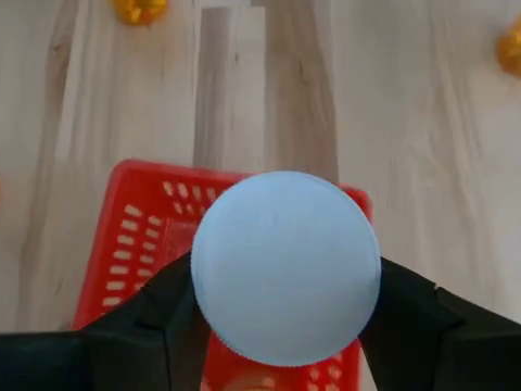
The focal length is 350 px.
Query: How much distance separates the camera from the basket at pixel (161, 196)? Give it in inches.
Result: 6.9 in.
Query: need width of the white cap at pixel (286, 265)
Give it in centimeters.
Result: 4.4 cm.
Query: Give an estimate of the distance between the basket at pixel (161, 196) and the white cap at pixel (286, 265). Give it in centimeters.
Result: 10.8 cm.
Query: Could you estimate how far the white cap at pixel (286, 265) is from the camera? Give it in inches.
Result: 3.2 in.
